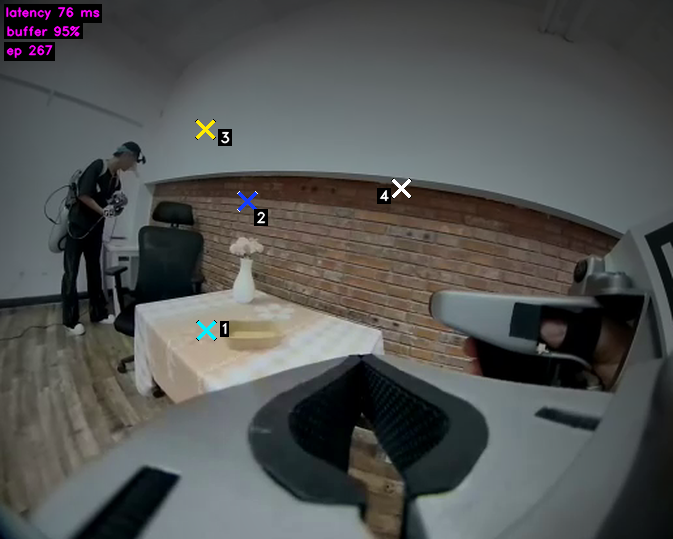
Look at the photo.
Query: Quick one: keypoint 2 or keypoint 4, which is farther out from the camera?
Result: Keypoint 2
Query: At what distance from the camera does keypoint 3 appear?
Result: 1.270 m
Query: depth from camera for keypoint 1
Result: 0.583 m
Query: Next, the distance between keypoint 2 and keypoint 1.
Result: 0.985 m
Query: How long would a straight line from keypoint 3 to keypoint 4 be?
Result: 1.644 m
